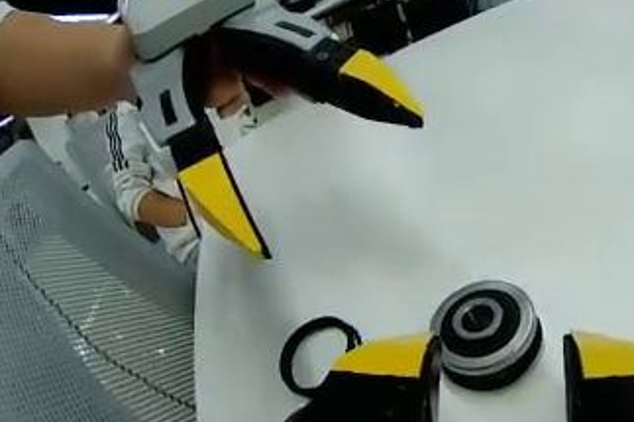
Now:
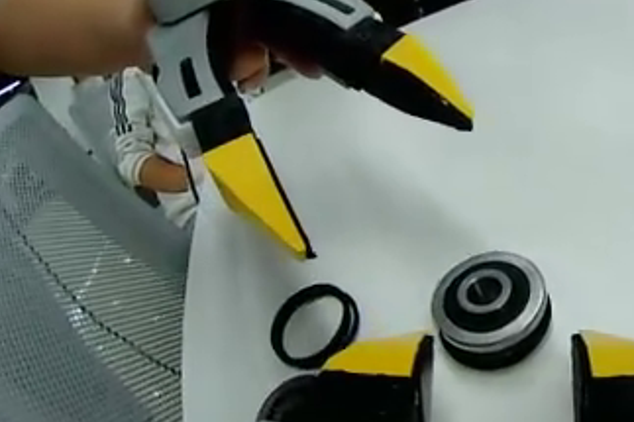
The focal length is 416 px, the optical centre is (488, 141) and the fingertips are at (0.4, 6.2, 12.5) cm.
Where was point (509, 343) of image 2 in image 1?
[502, 366]
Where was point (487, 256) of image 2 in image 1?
[479, 284]
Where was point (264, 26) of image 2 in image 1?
[235, 56]
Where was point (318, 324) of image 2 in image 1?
[325, 355]
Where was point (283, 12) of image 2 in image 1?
[252, 41]
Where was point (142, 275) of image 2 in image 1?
[143, 309]
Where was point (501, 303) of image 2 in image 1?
[494, 329]
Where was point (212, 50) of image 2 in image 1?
[187, 80]
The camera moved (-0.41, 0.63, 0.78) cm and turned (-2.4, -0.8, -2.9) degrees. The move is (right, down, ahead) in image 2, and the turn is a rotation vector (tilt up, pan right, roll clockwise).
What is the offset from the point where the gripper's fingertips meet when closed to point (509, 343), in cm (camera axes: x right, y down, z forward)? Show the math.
Same point in image 1: (502, 366)
Lens distortion: too large to triangulate
Estimated depth ≈ 12.4 cm
Right of the camera ≈ 0.7 cm
Down from the camera ≈ 6.6 cm
From the fingertips = (right, down, depth) − fingertips = (0.7, 6.6, 12.4) − (0.4, 6.2, 12.5) = (0.3, 0.4, -0.1) cm
Between the fingers? yes
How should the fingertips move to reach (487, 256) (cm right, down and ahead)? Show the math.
Same point in image 1: (479, 284)
Lens distortion: small
Corrected for the turn = (479, 284) rotated by (2.4, 0.8, 2.9) degrees = (478, 264)
Disparity in x = 478 − 487 = -9 px, too small to triangulate
Estimated depth ≈ 15.4 cm
Right of the camera = (x − centre x) × depth ÷ focal length = (487 − 488) × 15.4 ÷ 416 = 0.0 cm
Down from the camera = (y − centre y) × depth ÷ focal length = (256 − 141) × 15.4 ÷ 416 = 4.3 cm
From the fingertips = (right, down, depth) − fingertips = (0.0, 4.3, 15.4) − (0.4, 6.2, 12.5) = (-0.4, -1.9, 2.9) cm
Between the fingers? no
